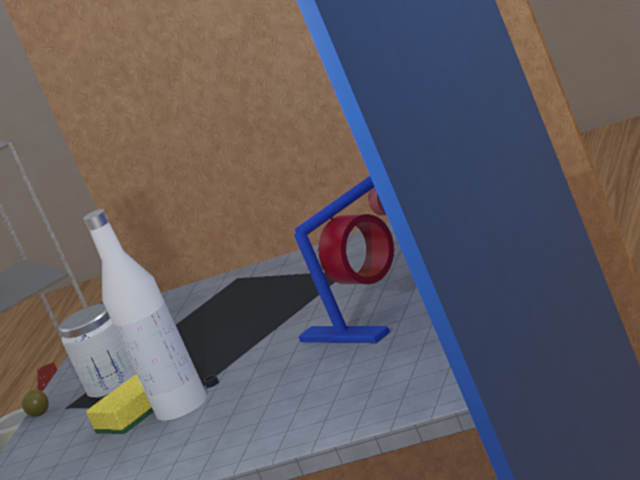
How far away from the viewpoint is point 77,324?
11.572 ft

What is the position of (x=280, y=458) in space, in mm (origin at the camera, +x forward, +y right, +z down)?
(3079, -50, 274)

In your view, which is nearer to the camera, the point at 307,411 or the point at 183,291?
the point at 307,411

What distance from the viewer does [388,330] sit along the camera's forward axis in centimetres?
333.2

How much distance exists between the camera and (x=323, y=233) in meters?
3.360

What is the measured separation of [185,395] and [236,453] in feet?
0.729

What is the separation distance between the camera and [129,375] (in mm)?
3549

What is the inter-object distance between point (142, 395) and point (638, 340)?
3.168 ft

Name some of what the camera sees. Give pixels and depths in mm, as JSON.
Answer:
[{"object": "bottle", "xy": [145, 327], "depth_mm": 3317}]

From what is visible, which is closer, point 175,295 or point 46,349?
point 175,295

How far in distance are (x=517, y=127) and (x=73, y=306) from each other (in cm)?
380.1

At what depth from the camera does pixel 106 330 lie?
3.524 meters

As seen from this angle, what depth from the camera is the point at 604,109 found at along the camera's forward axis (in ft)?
22.098

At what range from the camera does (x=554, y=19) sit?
6.667m

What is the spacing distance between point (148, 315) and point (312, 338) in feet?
0.803

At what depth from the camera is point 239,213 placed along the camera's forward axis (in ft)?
13.286

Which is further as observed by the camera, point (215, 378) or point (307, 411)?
point (215, 378)

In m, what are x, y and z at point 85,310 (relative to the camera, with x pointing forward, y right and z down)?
(3.574, -0.342, 0.103)
